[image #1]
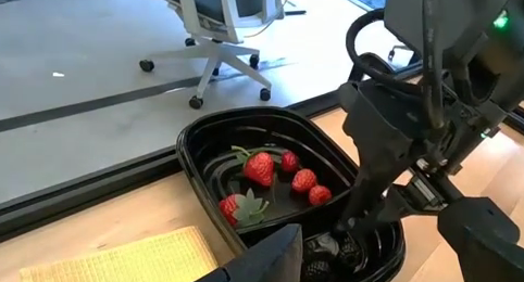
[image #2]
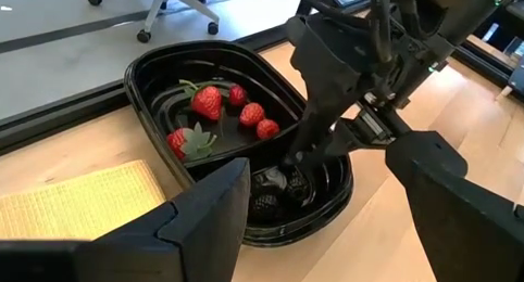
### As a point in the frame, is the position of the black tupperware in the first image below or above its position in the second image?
Below

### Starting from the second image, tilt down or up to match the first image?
Up

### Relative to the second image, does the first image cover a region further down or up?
Up

